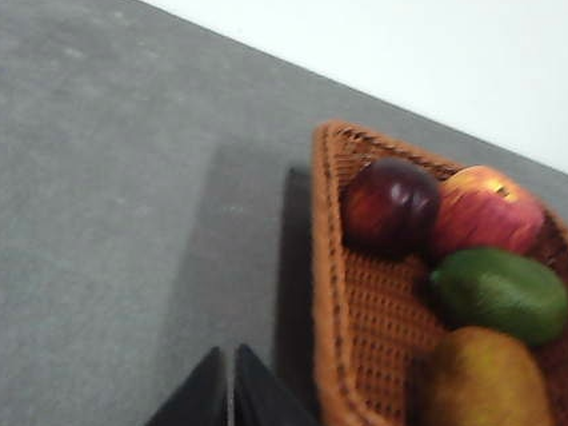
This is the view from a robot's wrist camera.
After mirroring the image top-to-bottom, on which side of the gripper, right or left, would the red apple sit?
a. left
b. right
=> b. right
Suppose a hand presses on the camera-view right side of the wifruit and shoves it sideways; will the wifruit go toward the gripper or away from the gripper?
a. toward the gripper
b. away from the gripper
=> a. toward the gripper
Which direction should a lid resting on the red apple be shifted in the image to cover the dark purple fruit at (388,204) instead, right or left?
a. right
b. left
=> b. left
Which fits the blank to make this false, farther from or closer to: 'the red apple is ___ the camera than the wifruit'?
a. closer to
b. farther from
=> a. closer to
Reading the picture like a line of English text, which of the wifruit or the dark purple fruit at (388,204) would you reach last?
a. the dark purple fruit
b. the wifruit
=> b. the wifruit
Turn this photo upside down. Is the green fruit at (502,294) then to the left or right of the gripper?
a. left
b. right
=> a. left
